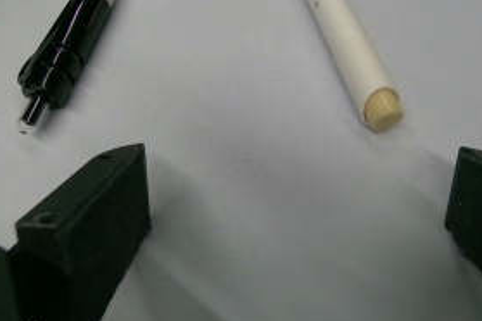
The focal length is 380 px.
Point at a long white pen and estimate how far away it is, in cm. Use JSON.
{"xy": [339, 28], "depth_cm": 12.2}
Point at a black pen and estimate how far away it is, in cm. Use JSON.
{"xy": [80, 21], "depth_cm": 12.5}
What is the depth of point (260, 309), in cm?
9.2
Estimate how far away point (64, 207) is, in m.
0.060
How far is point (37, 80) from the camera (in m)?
0.114
